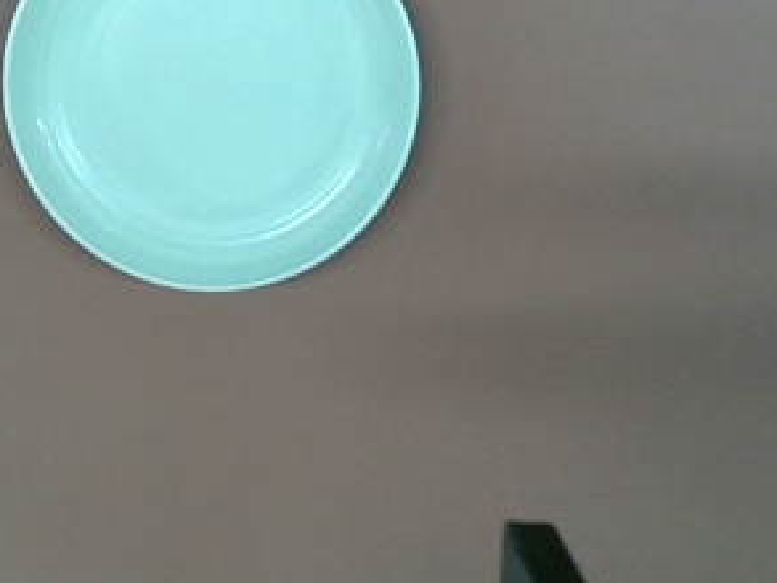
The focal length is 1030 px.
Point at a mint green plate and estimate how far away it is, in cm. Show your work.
Position in the image: (213, 49)
Edges: (3, 84), (417, 84)
Span in pixels = 417 - 3 = 414 px
Real span ≈ 19.8 cm
Distance from the camera = focal length * real span / span in pixels = 1030 * 19.8 / 414 = 49.3 cm
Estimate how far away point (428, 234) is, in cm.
53.0
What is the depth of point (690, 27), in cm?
50.5
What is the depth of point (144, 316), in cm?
54.3
